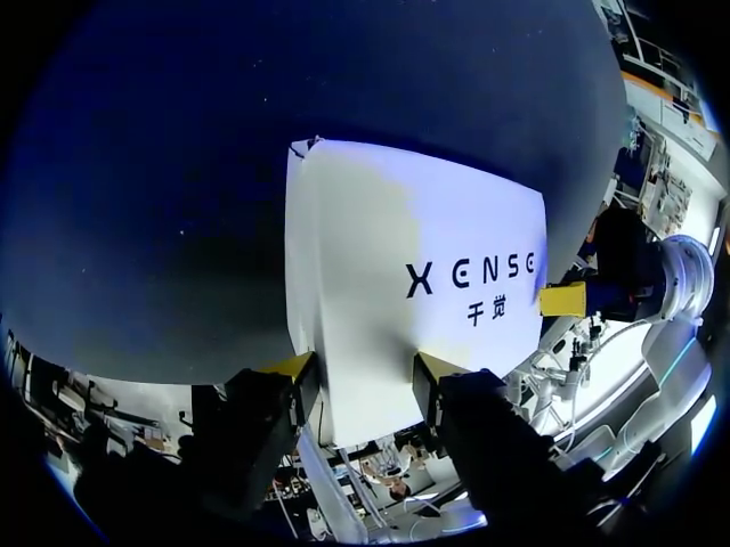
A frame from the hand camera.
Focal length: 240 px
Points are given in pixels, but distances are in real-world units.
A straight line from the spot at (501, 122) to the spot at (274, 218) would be 19 centimetres long.
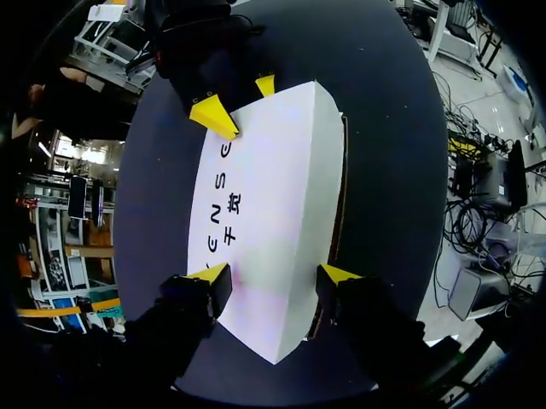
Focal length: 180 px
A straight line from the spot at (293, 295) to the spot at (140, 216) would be 35 centimetres long.
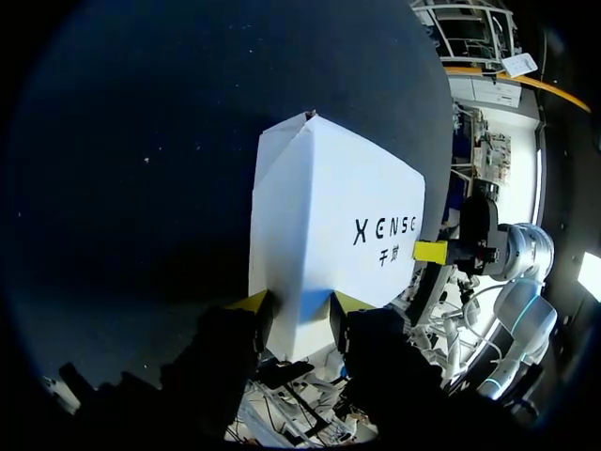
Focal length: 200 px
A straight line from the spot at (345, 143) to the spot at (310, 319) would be 10 centimetres long.
